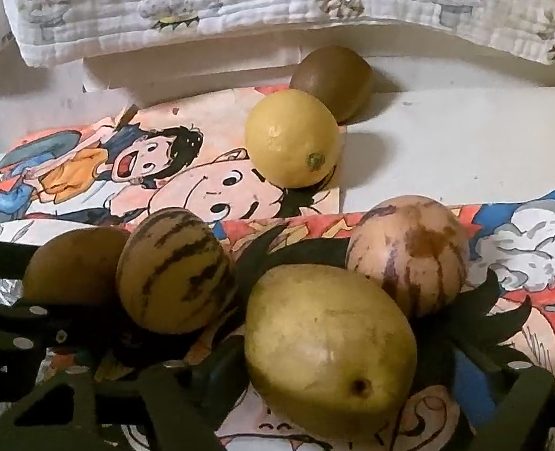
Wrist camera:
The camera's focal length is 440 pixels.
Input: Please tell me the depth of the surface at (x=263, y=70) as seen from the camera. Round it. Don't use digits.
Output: thirty-five centimetres
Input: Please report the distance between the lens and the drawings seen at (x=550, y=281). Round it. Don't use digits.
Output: sixteen centimetres
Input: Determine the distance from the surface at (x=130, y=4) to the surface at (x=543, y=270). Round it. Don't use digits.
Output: thirty-two centimetres
